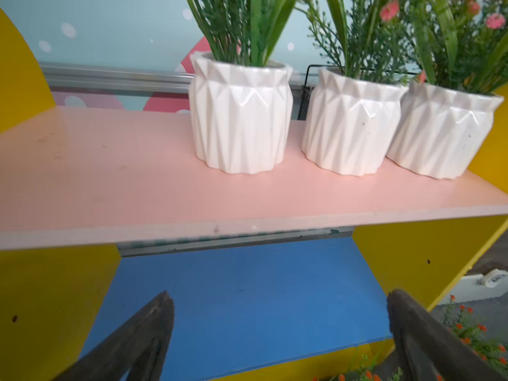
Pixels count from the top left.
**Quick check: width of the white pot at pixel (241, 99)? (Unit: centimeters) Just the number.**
8.6

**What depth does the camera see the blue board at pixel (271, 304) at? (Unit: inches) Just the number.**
14.4

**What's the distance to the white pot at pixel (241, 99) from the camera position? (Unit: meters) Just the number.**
0.161

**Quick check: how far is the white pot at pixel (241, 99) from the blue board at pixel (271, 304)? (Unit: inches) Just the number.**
12.8

